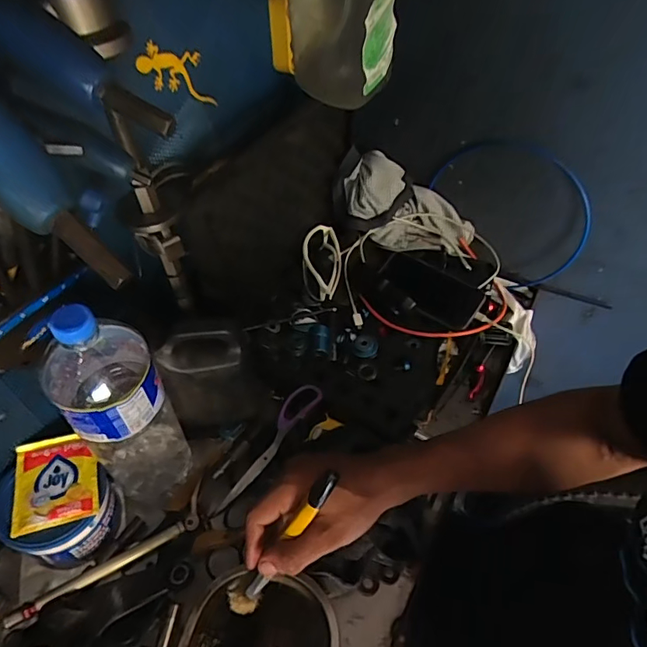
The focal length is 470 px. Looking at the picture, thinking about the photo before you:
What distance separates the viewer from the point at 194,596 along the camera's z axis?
507 millimetres

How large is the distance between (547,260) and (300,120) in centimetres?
45.9

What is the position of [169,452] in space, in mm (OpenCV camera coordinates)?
(-197, 165, 600)

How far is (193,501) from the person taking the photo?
55.3cm

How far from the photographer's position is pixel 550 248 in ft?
2.433

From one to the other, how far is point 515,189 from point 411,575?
1.819 ft

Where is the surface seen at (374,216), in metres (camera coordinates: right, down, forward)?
(0.080, -0.169, 0.741)

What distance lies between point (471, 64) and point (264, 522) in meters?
0.555

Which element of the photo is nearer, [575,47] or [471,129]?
[575,47]

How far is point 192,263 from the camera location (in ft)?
1.782

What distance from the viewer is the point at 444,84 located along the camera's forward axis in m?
0.599

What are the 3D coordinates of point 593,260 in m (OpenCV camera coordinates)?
(0.409, -0.096, 0.710)

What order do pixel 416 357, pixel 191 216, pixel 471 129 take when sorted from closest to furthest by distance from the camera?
pixel 191 216 < pixel 416 357 < pixel 471 129

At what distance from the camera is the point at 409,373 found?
2.053 feet

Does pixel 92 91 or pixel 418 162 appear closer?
pixel 92 91

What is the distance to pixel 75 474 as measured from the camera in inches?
19.38

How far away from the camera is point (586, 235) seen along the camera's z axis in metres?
0.686

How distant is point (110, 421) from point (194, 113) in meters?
0.359

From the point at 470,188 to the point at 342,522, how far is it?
561 mm

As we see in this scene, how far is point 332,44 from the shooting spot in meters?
0.320

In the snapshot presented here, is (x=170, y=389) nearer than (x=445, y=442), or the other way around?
(x=445, y=442)

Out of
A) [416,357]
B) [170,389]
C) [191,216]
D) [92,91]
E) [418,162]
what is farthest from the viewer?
[418,162]

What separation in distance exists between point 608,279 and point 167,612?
2.429 feet
